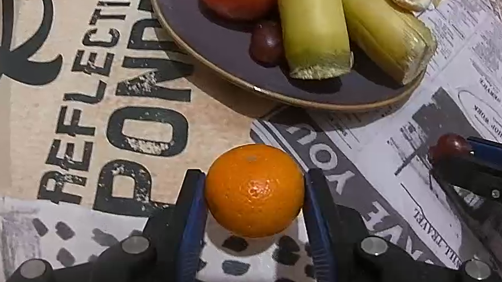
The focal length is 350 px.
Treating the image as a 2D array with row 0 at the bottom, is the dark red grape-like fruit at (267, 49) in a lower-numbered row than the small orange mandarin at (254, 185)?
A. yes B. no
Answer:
B
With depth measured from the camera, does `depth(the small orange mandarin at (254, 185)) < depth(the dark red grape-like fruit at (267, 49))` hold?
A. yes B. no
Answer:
A
